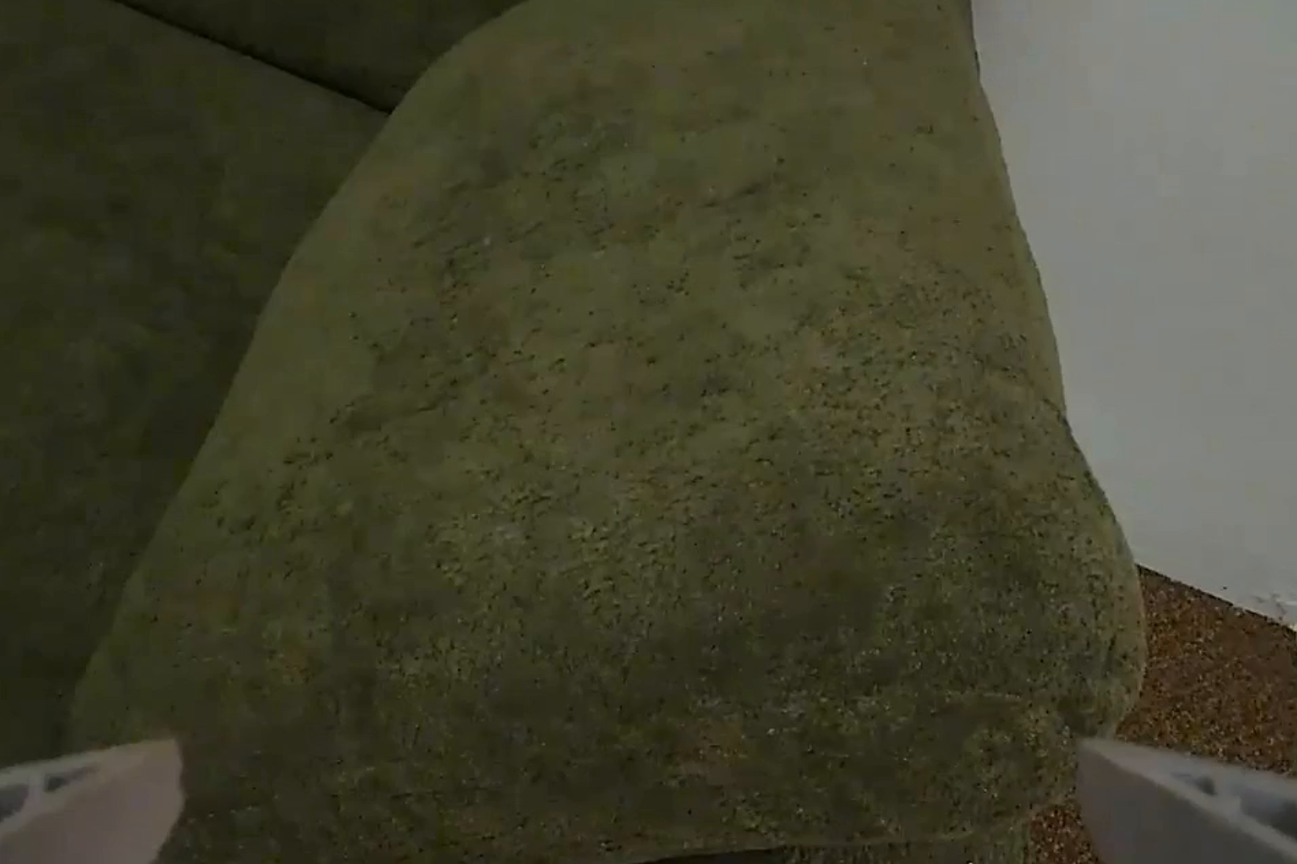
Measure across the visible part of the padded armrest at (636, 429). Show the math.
Physical size ≈ 27.1 cm
Edge pixels: (136, 571), (1045, 314)
Size in the image = √((1045 − 136)² + (571 − 314)²) = 945 px
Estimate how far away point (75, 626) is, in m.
0.453
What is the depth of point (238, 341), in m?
0.576
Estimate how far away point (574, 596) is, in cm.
31.4
